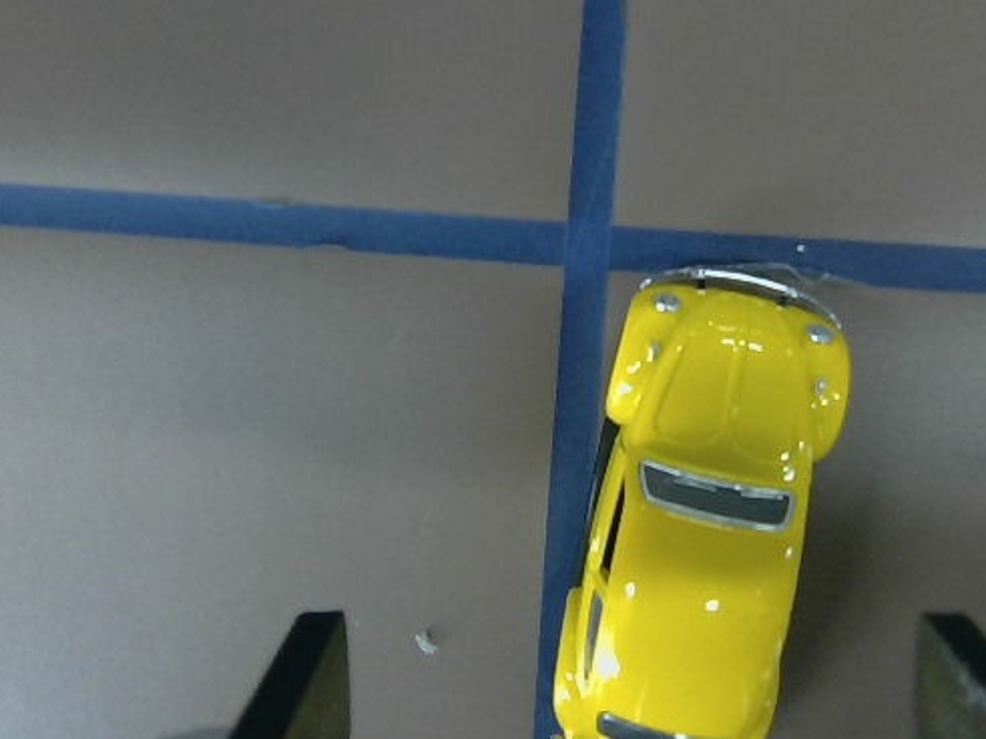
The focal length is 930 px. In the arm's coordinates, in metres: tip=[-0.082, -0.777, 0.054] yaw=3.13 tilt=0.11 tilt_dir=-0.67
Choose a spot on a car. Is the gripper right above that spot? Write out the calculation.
Car: pixel (729, 388)
Spot straight below the gripper: (627, 605)
Offset right in the image ≈ 0.021 m
Offset up in the image ≈ 0.039 m
Image right, in the arm's axes = (cos(yaw), sin(yaw)) = (cos(3.13), sin(3.13)) = (-1.000, 0.012)
Image up, in the arm's axes = (-sin(yaw), cos(yaw)) = (-0.012, -1.000)
Move = offset right × image right + offset up × image up = 0.021 × (-1.000, 0.012) + 0.039 × (-0.012, -1.000) = (-0.021, -0.039) m
Goal = tip + move = (-0.082, -0.777) + (-0.021, -0.039) = (-0.103, -0.816) m
Distance to move = √((-0.021)² + (-0.039)²) = 0.044 m
Lined up (within 0.02 m)? 0.044 ≥ 0.02, so no
